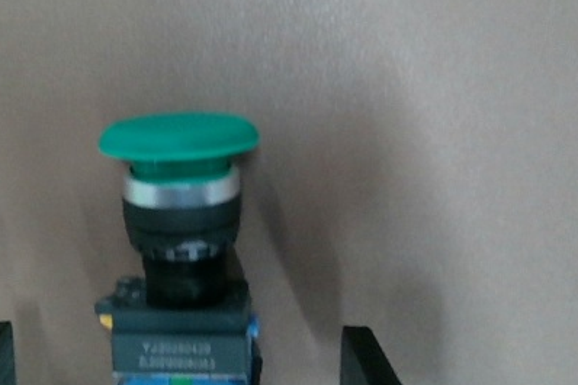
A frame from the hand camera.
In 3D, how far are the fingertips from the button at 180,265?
Approx. 4.5 centimetres.
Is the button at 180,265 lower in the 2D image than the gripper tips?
No.
